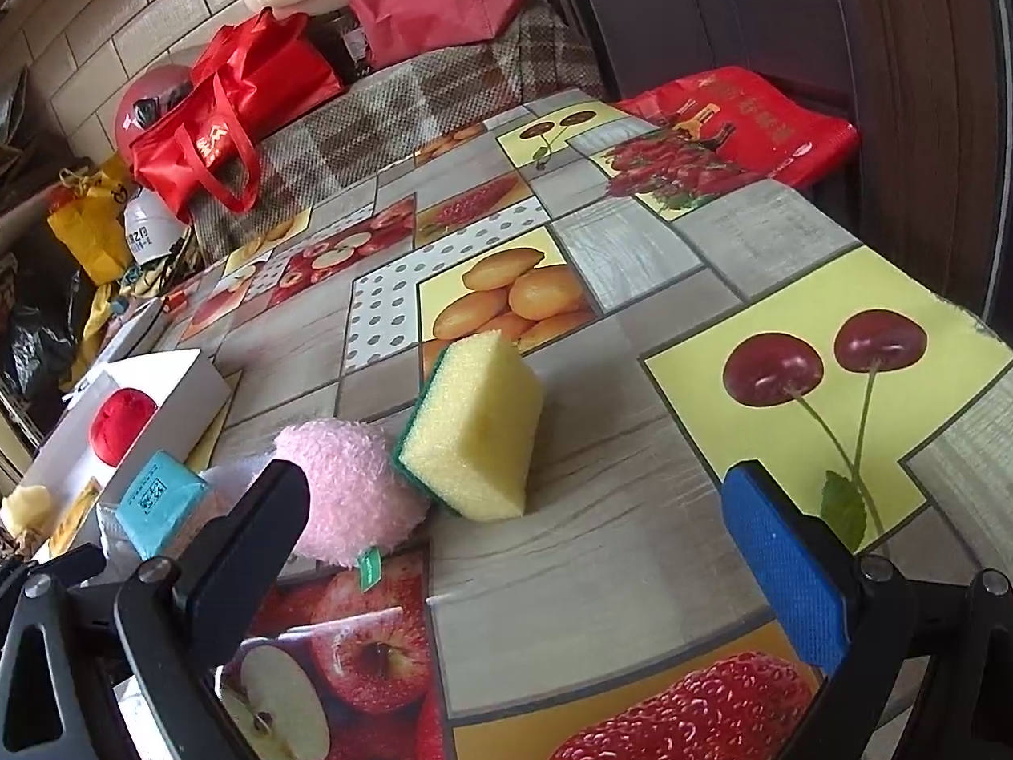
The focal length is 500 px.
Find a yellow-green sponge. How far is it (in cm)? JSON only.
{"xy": [465, 444], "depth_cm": 15.1}
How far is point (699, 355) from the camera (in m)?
0.192
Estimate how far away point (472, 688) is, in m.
0.119
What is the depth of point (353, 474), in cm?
16.1
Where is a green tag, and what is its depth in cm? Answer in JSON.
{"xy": [371, 563], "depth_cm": 15.5}
